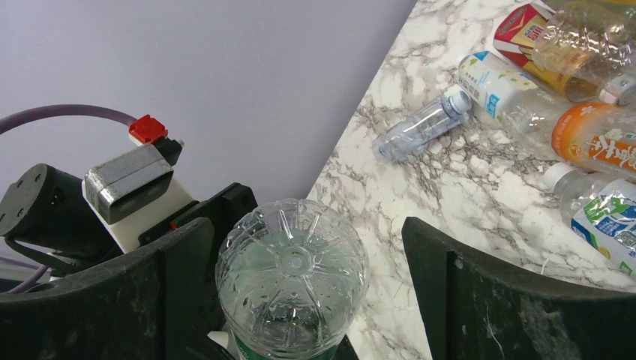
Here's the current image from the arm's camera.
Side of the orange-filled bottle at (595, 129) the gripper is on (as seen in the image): left
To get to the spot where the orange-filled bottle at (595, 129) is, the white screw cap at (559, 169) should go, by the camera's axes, 0.7cm right, 3.6cm up and 3.6cm back.
